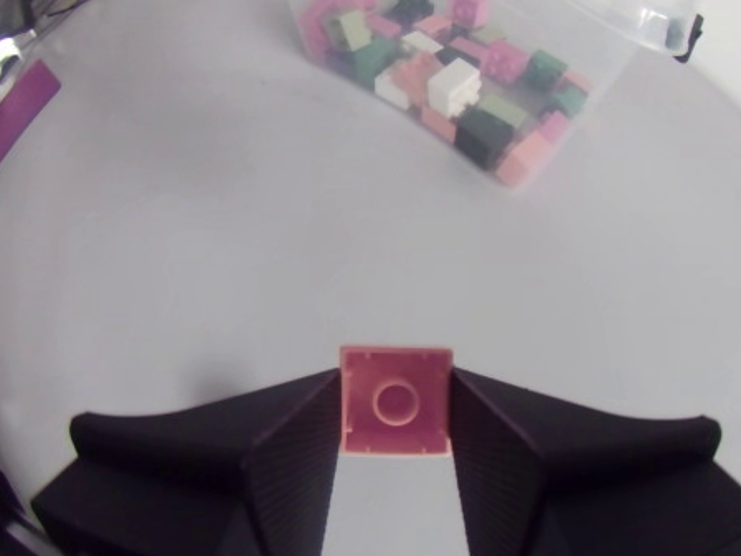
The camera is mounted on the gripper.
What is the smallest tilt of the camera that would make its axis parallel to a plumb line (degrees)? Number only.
19
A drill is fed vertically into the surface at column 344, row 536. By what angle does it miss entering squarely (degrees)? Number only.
0
